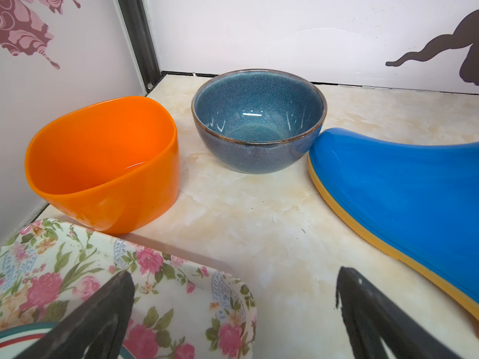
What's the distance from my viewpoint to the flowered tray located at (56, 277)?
17.3 cm

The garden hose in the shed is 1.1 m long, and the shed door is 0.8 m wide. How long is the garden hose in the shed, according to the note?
The garden hose is 1.1 m long.

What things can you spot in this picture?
Two bowls, a floral tray, a blue curved object, part of a striped round dish, gripper fingers

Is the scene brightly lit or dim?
Brightly lit

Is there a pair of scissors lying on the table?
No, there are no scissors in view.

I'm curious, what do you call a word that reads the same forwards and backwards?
A palindrome

